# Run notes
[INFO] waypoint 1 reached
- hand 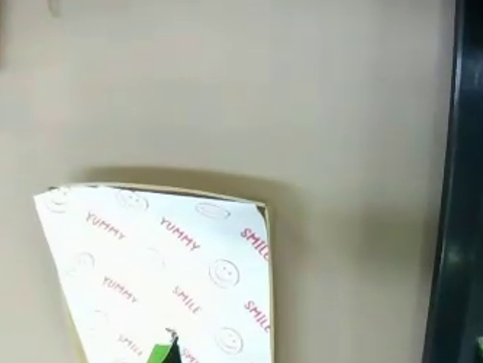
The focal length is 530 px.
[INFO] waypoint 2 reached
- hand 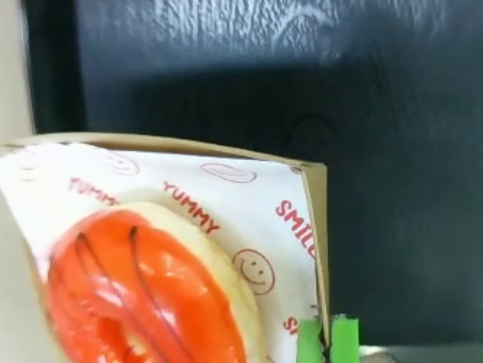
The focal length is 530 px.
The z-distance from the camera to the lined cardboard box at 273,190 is 146 mm.
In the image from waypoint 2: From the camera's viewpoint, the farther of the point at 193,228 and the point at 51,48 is the point at 51,48.
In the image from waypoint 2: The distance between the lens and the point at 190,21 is 238 mm.
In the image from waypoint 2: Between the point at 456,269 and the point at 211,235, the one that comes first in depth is the point at 211,235.
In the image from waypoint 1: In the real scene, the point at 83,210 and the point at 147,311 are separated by 77 mm, point to point.
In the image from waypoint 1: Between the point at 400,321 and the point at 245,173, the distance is 111 mm.
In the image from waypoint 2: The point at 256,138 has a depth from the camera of 254 mm.
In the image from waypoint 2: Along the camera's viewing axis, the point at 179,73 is 248 mm out.
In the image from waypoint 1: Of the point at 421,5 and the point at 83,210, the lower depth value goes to the point at 421,5.
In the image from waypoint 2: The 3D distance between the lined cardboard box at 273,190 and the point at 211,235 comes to 25 mm.
